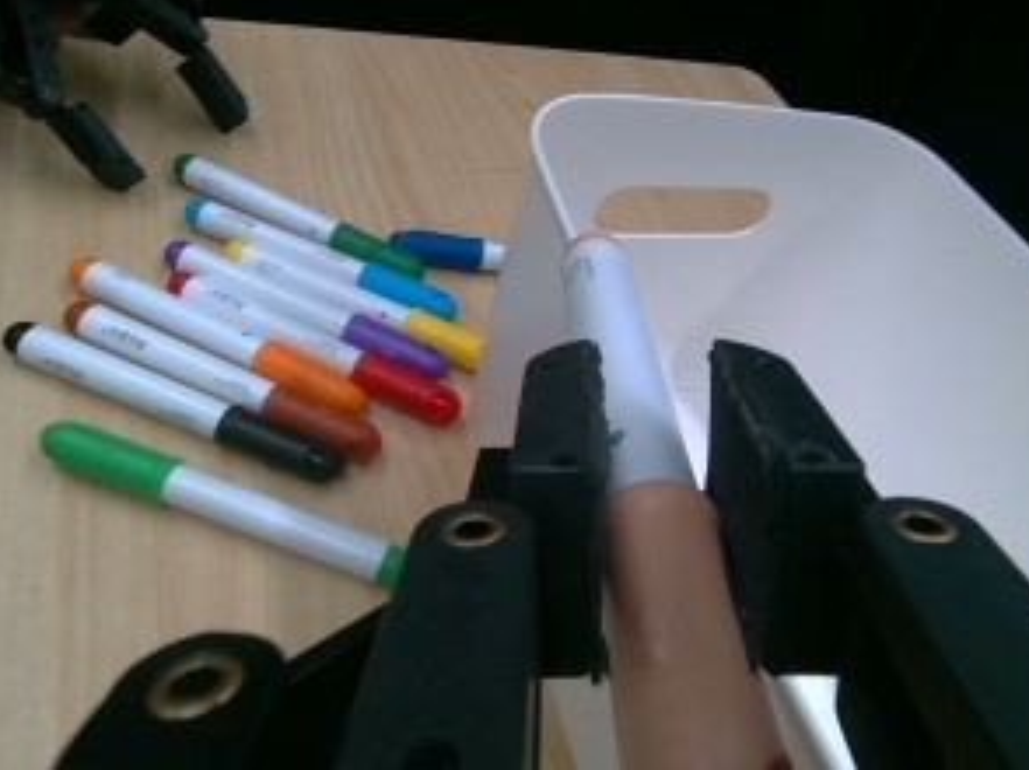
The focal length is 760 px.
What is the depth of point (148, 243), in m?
0.35
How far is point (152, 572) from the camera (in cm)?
25.5
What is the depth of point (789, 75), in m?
1.53
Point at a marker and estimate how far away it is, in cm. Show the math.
Location: (36, 344)
Edge pixels: (5, 332), (342, 471)
Size in pixels = sqrt((342 - 5)^2 + (471 - 332)^2) = 365 px
Real size: about 13.6 cm
Distance from the camera = focal length * real size / size in pixels = 760 * 13.6 / 365 = 28.3 cm
